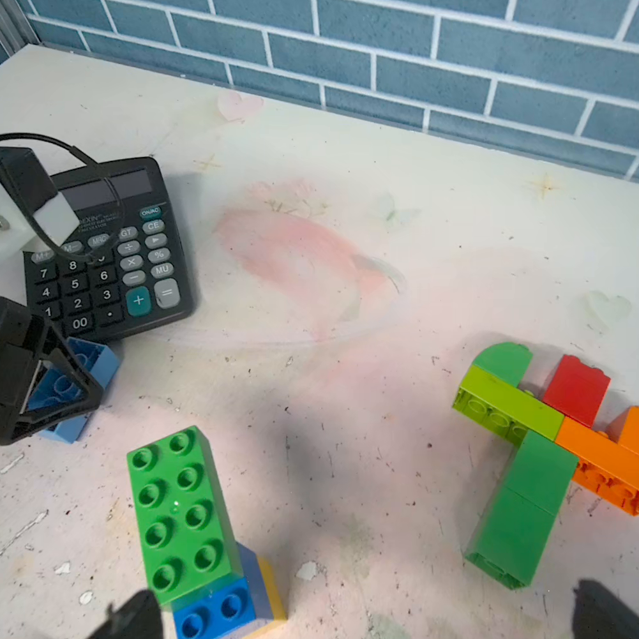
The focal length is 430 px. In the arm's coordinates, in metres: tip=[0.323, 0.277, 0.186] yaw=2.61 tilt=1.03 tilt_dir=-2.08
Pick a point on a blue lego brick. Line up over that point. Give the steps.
Blue lego brick: at (54, 392)
Going straight down, the gripper lands at: (370, 633)
Gap right in the picture ≈ -0.201 m
Gap up in the picture ≈ 0.122 m
Picture right, in the arm's axes = (cos(yaw), sin(yaw)) = (cos(2.61), sin(2.61)) = (-0.862, 0.507)
Picture up, in the arm's axes = (-sin(yaw), cos(yaw)) = (-0.507, -0.862)
Move = gap right × picture right + gap up × picture up = -0.201 × (-0.862, 0.507) + 0.122 × (-0.507, -0.862) = (0.111, -0.207) m
Target = tip + move = (0.323, 0.277) + (0.111, -0.207) = (0.434, 0.070) m
Distance to move = √(0.111² + (-0.207)²) = 0.235 m
Lined up to begin with (within 0.02 m)? 0.235 ≥ 0.02, so no
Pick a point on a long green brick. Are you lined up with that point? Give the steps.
Long green brick: at (191, 555)
Going straight down, the gripper lands at: (370, 633)
Gap right in the picture ≈ -0.068 m
Gap up in the picture ≈ 0.021 m
Picture right, in the arm's axes = (cos(yaw), sin(yaw)) = (cos(2.61), sin(2.61)) = (-0.862, 0.507)
Picture up, in the arm's axes = (-sin(yaw), cos(yaw)) = (-0.507, -0.862)
Move = gap right × picture right + gap up × picture up = -0.068 × (-0.862, 0.507) + 0.021 × (-0.507, -0.862) = (0.048, -0.053) m
Target = tip + move = (0.323, 0.277) + (0.048, -0.053) = (0.371, 0.224) m
Distance to move = √(0.048² + (-0.053)²) = 0.072 m
Lined up (within 0.02 m)? 0.072 ≥ 0.02, so no
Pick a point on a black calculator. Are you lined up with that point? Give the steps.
Black calculator: at (114, 297)
Going straight down, the gripper lands at: (370, 633)
Gap right in the picture ≈ -0.199 m
Gap up in the picture ≈ 0.210 m
Picture right, in the arm's axes = (cos(yaw), sin(yaw)) = (cos(2.61), sin(2.61)) = (-0.862, 0.507)
Picture up, in the arm's axes = (-sin(yaw), cos(yaw)) = (-0.507, -0.862)
Move = gap right × picture right + gap up × picture up = -0.199 × (-0.862, 0.507) + 0.210 × (-0.507, -0.862) = (0.065, -0.282) m
Target = tip + move = (0.323, 0.277) + (0.065, -0.282) = (0.388, -0.005) m
Distance to move = √(0.065² + (-0.282)²) = 0.289 m
Lined up (within 0.02 m)? 0.289 ≥ 0.02, so no
